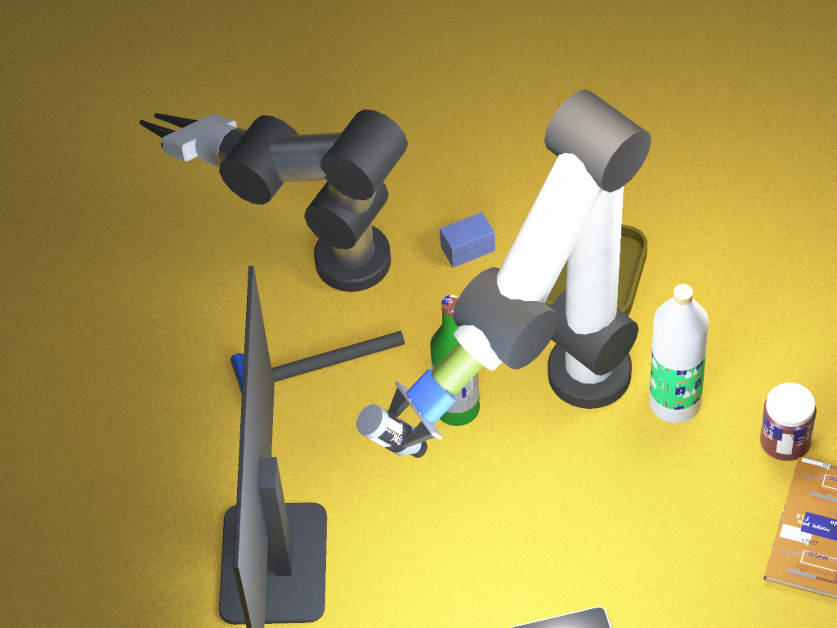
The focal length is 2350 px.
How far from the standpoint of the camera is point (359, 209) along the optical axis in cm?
398.2

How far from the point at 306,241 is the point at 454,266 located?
272 mm

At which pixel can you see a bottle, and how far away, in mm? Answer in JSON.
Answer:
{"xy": [387, 431], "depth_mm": 3553}

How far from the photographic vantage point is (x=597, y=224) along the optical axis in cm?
361.1

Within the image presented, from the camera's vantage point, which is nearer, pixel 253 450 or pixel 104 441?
pixel 253 450

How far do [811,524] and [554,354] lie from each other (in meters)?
0.523

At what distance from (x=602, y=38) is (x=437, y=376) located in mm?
1136

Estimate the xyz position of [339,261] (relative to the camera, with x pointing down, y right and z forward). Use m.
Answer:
(-0.092, -0.138, 4.116)

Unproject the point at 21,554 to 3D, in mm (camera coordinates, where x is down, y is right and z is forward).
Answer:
(394, -650, 3857)

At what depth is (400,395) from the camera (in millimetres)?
3617

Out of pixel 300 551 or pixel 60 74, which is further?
pixel 60 74

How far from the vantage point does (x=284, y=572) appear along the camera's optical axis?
12.439ft

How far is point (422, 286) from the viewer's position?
4.136 meters

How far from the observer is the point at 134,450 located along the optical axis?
3.964 meters

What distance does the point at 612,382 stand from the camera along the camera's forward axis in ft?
12.983

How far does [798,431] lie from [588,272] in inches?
17.43

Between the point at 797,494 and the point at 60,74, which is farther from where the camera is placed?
the point at 60,74

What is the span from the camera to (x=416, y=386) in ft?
11.792
